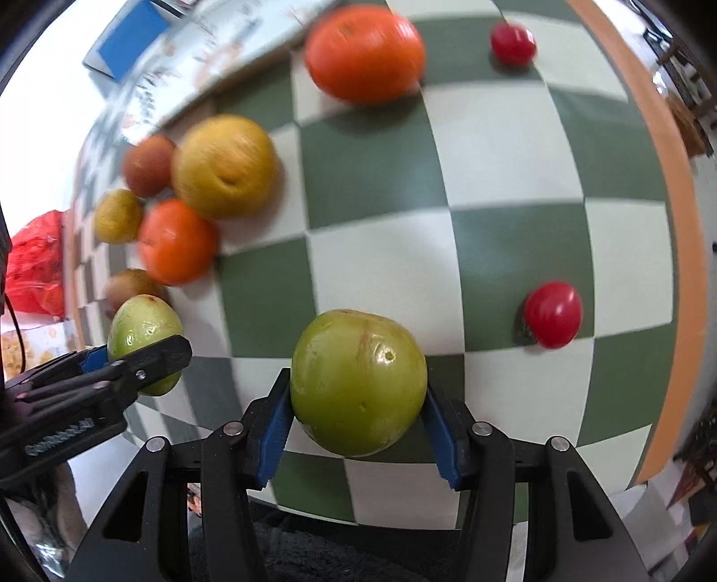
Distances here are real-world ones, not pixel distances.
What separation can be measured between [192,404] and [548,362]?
27.3 centimetres

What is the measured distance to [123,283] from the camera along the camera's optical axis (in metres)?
0.165

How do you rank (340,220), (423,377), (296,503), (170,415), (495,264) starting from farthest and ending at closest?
1. (170,415)
2. (296,503)
3. (340,220)
4. (495,264)
5. (423,377)

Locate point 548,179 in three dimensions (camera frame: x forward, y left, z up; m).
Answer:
(0.101, -0.094, 0.060)

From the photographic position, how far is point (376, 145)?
127 millimetres

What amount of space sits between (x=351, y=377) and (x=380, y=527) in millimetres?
171

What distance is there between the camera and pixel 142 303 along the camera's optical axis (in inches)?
4.80

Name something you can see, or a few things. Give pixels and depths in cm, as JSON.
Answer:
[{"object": "checked cloth", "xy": [493, 148], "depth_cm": 10.8}]

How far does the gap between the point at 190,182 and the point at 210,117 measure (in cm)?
9.8

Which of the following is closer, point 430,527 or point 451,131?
point 451,131

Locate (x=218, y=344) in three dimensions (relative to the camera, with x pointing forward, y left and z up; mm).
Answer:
(183, 100, -30)

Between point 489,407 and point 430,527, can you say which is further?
point 430,527

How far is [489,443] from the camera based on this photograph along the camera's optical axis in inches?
2.56

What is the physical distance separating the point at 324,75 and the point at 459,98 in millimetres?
70

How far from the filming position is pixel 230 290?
171mm

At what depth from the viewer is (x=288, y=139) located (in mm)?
142

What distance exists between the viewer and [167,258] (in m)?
0.146

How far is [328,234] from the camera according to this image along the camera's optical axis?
14.3cm
